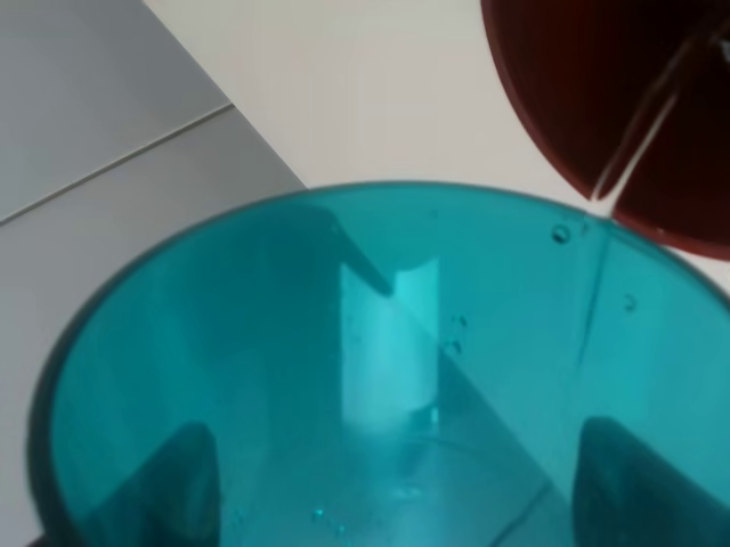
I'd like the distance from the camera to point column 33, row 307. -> roughly 49.4 cm
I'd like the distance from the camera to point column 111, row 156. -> roughly 54.2 cm
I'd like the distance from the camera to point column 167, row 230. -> roughly 53.9 cm
